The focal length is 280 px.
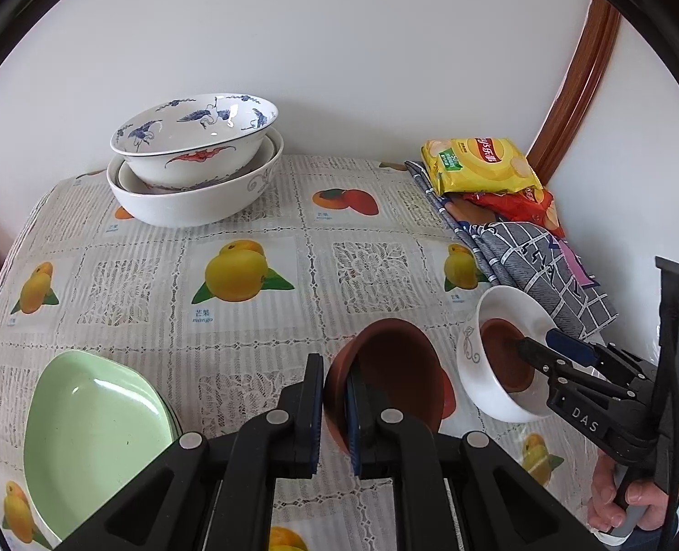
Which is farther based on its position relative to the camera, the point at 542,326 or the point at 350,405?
the point at 542,326

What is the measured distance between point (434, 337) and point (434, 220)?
0.183 meters

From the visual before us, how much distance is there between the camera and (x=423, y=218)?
1.182ft

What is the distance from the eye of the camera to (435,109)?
0.399 metres

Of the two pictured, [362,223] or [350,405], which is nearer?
[350,405]

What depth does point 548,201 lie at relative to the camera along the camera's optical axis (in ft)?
1.242

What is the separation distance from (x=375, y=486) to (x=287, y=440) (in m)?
0.139

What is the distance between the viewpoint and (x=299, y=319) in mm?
225

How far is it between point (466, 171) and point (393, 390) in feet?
1.125

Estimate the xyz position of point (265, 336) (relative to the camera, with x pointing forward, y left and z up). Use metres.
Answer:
(0.209, 0.057, -0.047)

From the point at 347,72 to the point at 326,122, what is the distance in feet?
0.284

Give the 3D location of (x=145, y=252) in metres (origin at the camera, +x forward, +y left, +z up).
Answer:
(0.228, 0.191, 0.026)

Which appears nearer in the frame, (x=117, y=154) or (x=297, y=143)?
(x=117, y=154)

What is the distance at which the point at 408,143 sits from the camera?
0.441 metres

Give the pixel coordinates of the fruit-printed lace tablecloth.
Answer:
[245,339]

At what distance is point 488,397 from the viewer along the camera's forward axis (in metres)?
0.168

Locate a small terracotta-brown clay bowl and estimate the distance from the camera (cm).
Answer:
(395, 376), 12.4 cm

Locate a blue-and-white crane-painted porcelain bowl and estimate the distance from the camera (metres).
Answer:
(195, 130), 0.292 metres

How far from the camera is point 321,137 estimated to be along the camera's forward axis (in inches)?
15.67

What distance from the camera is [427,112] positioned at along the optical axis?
0.401 metres
